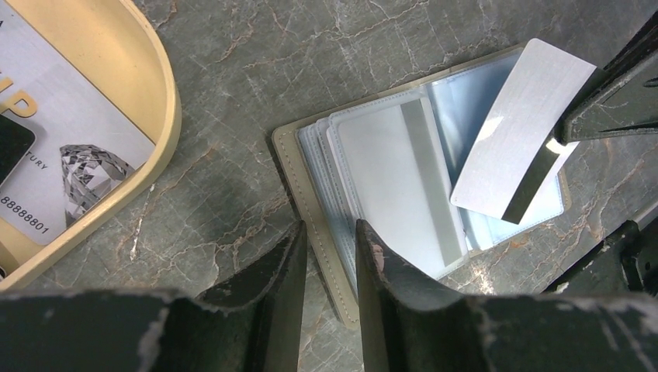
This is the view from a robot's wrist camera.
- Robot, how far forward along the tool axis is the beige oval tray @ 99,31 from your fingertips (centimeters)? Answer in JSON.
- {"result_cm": 4.4}
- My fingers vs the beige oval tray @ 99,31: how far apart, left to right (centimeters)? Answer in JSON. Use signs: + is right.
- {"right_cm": -8.6}
